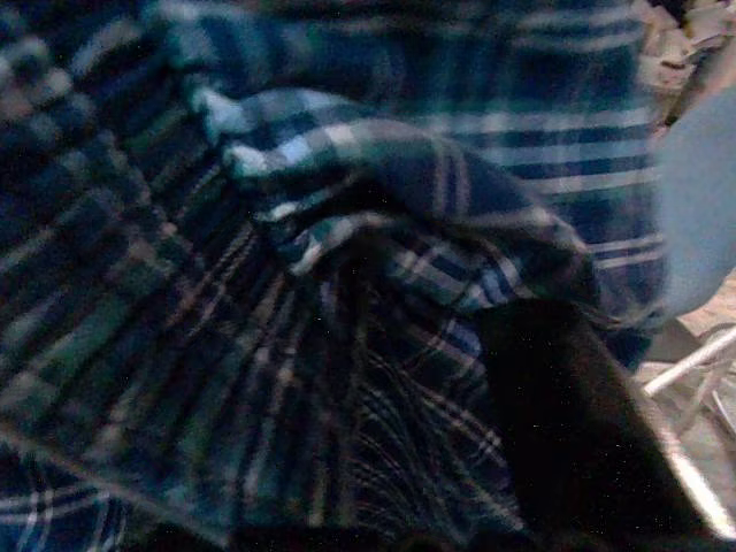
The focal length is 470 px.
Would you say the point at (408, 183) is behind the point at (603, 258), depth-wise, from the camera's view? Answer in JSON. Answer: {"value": false}
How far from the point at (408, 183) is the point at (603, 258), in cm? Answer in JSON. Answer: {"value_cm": 5.2}
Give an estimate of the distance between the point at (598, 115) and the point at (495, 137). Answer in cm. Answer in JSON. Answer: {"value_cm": 1.9}
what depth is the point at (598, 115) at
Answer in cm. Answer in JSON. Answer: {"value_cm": 8.2}
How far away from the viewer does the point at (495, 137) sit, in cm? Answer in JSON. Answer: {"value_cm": 8.1}
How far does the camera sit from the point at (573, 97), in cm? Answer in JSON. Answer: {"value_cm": 8.0}
